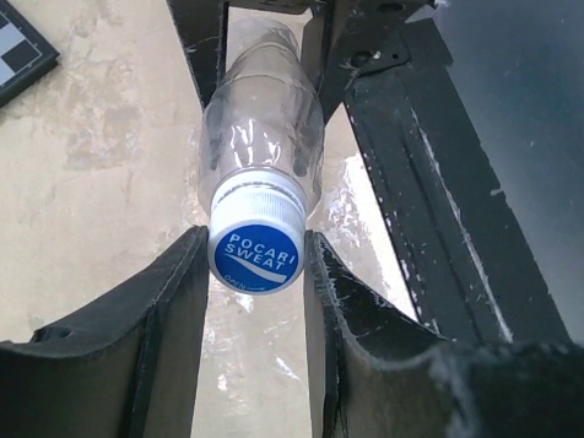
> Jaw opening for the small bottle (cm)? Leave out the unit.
4.7
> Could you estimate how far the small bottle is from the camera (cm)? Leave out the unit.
16.8
